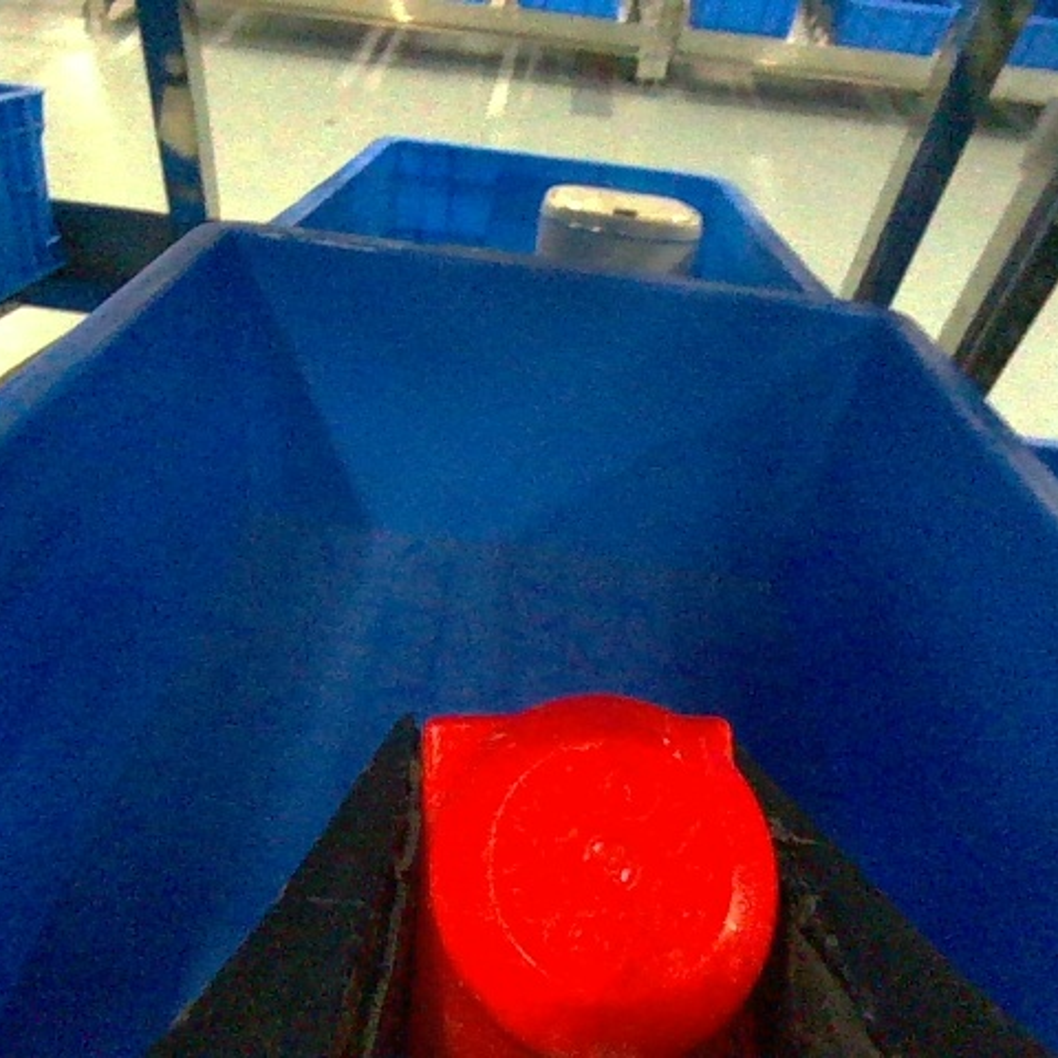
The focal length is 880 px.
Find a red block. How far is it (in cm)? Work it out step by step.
Position in the image: (598, 909)
Edges: (424, 876), (776, 876)
Size in pixels = 776 - 424 = 352 px
True size: about 2.8 cm
Depth = focal length * true size / size in pixels = 880 * 2.8 / 352 = 7.0 cm
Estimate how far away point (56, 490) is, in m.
0.285
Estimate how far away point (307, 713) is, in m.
0.416
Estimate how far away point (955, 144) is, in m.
0.755
